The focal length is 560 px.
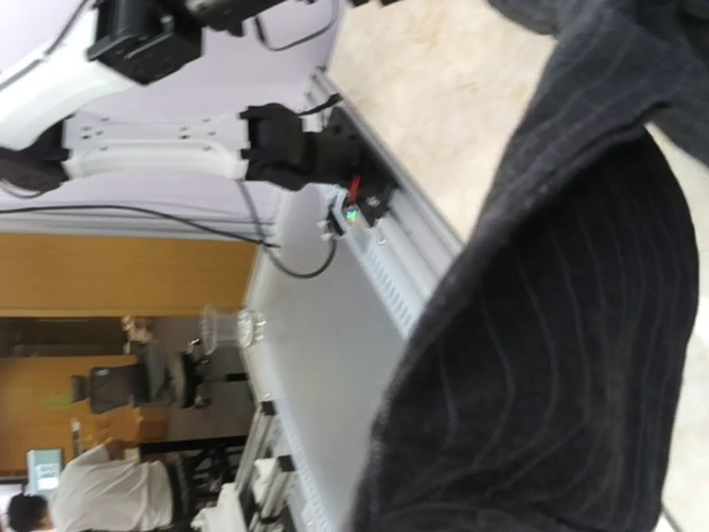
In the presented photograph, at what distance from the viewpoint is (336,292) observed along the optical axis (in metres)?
0.737

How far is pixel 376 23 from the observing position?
66.2 centimetres

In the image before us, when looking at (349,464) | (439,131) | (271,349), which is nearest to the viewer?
(439,131)

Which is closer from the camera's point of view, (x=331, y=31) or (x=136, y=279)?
(x=331, y=31)

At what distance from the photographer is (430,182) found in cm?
55.6

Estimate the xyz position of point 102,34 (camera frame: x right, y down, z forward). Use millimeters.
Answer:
(-185, -173, 386)

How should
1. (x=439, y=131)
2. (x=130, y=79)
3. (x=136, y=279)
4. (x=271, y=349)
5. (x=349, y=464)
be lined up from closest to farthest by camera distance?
1. (x=130, y=79)
2. (x=439, y=131)
3. (x=349, y=464)
4. (x=271, y=349)
5. (x=136, y=279)

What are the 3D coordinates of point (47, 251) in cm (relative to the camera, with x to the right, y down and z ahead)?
(-90.2, -4.6, 156.8)

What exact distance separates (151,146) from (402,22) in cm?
30.8

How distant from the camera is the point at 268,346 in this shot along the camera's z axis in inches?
38.62

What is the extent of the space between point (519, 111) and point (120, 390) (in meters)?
4.594

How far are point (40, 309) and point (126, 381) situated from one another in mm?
3160

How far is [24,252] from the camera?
1.536 m

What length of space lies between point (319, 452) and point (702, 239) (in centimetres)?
60.9

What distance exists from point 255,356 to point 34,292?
35.33 inches

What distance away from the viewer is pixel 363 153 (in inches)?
26.17

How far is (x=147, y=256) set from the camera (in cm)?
171.0

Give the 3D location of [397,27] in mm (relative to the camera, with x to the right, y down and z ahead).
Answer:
(55, -273, 616)

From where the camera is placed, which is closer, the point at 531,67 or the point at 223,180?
the point at 531,67

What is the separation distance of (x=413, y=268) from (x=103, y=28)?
0.363 m

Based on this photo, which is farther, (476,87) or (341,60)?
(341,60)

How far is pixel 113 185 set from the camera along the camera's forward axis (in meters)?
0.813

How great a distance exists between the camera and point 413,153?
0.585 m
